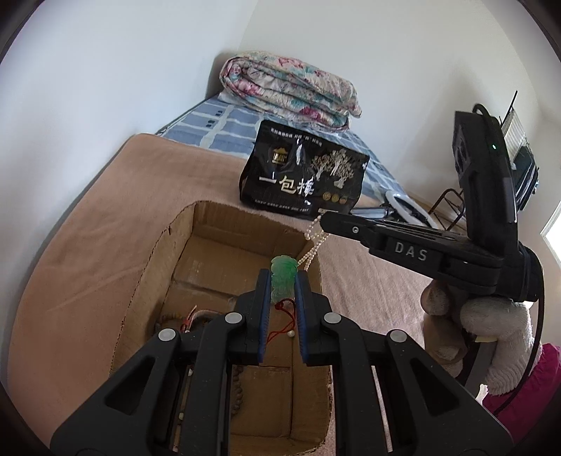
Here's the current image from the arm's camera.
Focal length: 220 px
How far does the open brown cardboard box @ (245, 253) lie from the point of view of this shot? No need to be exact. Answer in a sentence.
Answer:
The open brown cardboard box @ (245, 253) lies at roughly 0.30 metres from the camera.
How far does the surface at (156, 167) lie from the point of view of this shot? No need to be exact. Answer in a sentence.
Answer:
The surface at (156, 167) lies at roughly 0.37 metres from the camera.
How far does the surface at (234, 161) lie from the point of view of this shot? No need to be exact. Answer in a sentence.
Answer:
The surface at (234, 161) lies at roughly 0.47 metres from the camera.
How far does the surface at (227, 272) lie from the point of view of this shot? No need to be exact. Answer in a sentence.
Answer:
The surface at (227, 272) lies at roughly 0.26 metres from the camera.
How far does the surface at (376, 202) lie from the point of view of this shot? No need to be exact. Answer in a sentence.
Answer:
The surface at (376, 202) lies at roughly 0.61 metres from the camera.
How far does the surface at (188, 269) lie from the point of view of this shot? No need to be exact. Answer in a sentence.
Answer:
The surface at (188, 269) lies at roughly 0.24 metres from the camera.
